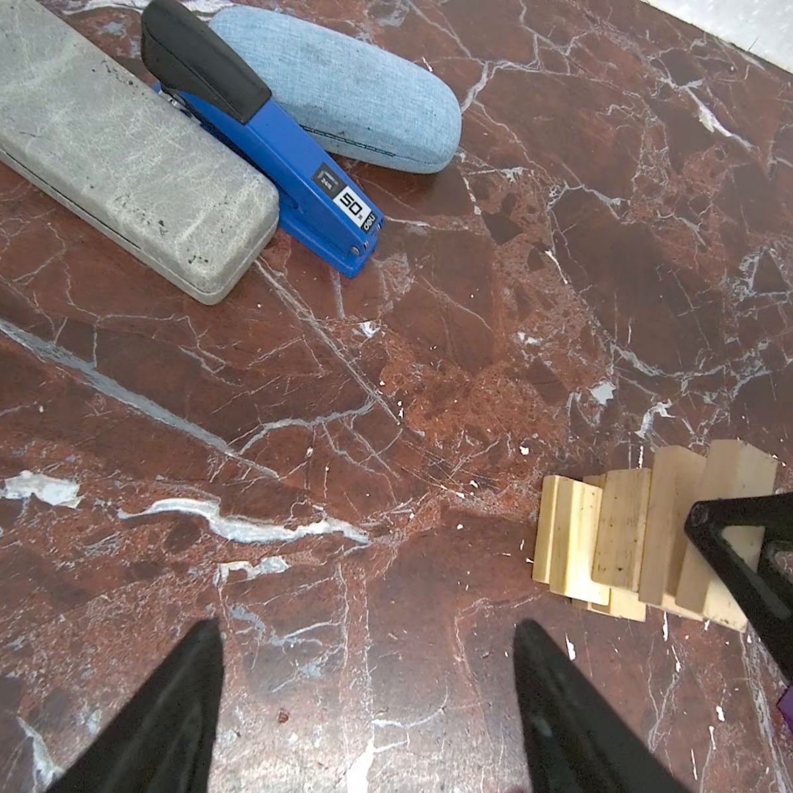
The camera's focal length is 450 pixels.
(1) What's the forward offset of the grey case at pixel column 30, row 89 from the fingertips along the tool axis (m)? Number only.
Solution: 0.193
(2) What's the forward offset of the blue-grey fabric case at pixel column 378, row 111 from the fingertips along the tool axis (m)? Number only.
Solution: 0.246
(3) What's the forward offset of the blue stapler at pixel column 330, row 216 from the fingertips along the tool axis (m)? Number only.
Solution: 0.198
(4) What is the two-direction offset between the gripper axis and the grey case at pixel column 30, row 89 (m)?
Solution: 0.162 left and 0.115 up
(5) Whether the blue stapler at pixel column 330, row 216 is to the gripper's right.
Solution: No.
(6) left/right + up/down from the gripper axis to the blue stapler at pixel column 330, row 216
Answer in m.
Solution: 0.021 left and 0.060 up
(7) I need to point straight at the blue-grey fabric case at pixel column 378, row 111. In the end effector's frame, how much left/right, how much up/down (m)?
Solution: 0.007 right and 0.110 up
